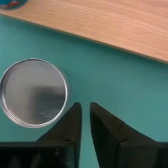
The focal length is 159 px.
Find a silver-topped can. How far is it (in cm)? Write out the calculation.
Pixel: (33, 92)
Endpoints: (33, 58), (33, 128)
Apparent size = 128 - 58 = 70 px
True size: about 6.6 cm
Depth = focal length * true size / apparent size = 159 * 6.6 / 70 = 15.0 cm
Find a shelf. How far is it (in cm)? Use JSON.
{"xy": [133, 21], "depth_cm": 19.4}
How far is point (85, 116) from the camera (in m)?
0.242
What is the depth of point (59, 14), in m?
0.199
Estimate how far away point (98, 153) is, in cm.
8.3
